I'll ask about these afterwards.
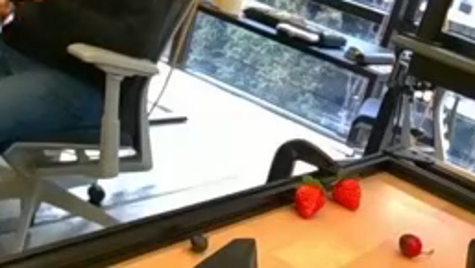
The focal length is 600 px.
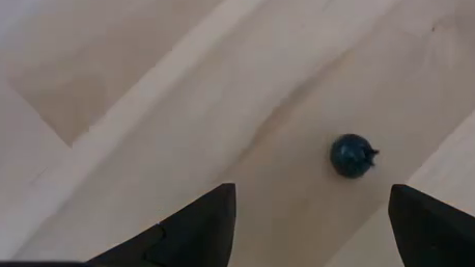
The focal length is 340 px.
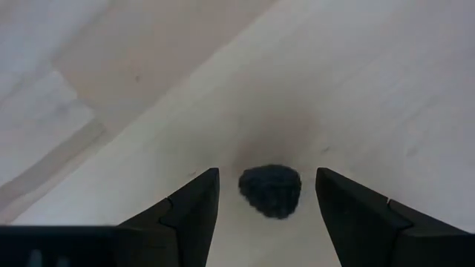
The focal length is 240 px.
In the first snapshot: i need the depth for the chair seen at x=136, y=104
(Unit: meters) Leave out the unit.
1.50
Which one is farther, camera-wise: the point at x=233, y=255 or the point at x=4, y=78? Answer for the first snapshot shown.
point at x=4, y=78
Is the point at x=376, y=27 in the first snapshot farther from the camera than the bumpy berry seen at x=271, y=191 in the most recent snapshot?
yes
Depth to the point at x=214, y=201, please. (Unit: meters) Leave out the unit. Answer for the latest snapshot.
0.09
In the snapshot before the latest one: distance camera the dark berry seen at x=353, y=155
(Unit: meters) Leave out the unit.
0.12
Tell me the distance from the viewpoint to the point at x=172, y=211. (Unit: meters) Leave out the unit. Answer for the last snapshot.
0.07
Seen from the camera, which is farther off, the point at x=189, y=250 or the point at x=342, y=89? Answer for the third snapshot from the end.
point at x=342, y=89
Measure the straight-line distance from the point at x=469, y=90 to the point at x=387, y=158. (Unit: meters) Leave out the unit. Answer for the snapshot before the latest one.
0.04
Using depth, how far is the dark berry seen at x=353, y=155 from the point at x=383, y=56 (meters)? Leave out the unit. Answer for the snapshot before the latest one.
0.04
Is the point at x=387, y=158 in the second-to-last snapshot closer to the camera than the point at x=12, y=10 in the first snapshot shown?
yes
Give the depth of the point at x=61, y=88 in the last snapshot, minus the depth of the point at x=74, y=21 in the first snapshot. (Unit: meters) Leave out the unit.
-1.26
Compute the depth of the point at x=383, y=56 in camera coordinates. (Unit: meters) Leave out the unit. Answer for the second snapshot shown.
0.13
